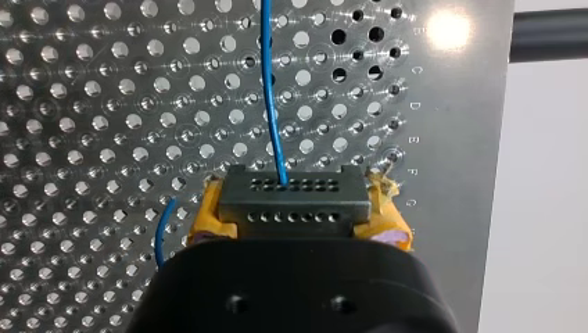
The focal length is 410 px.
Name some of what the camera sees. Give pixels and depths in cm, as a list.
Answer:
- connector (291, 199): 12.2 cm

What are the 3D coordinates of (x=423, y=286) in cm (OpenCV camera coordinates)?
(2.6, 2.3, 8.2)

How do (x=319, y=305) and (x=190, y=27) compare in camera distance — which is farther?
(x=190, y=27)

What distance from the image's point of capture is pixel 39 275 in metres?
0.285

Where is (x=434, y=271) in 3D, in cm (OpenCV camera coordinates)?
(9.6, 6.7, 28.0)

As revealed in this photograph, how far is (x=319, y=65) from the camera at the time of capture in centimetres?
23.5

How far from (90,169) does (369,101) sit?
6.88 inches

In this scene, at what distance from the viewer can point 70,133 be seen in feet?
0.820

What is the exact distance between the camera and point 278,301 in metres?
0.076

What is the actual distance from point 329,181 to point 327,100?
4.71 inches

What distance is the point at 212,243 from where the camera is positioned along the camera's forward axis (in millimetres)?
90

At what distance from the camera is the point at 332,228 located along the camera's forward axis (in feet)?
0.409

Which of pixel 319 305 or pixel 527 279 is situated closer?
pixel 319 305

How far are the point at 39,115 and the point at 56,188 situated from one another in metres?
0.046

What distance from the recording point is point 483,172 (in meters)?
0.256

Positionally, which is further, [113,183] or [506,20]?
[113,183]

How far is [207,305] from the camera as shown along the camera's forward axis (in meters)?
0.075

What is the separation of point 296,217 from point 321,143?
131 mm
